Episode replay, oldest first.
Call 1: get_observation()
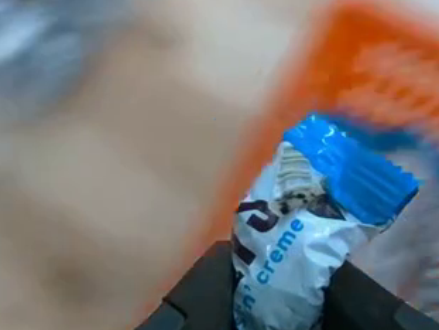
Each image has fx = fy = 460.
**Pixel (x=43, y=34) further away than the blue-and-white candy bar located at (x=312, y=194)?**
yes

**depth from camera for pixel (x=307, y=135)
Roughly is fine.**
around 97 mm

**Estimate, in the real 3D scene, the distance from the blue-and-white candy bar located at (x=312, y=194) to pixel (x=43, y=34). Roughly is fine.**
around 146 mm

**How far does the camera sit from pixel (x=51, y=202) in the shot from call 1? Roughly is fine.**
around 197 mm

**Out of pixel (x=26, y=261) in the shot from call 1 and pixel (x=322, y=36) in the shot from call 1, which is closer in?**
pixel (x=322, y=36) in the shot from call 1

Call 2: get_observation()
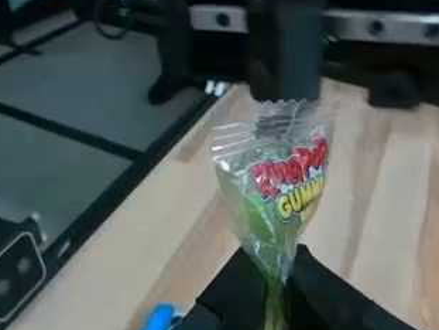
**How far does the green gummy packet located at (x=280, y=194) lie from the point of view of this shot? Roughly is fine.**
around 96 mm

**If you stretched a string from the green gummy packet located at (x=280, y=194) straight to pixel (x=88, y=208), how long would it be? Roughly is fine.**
around 294 mm

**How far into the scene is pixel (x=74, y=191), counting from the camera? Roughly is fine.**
around 1622 mm

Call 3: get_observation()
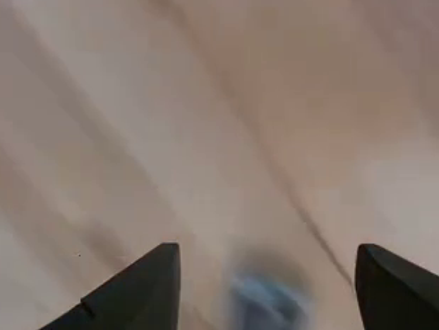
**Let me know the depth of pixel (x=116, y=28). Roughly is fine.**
around 154 mm

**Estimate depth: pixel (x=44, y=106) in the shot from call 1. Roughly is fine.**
around 205 mm

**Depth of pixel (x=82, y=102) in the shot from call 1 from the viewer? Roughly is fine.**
around 207 mm

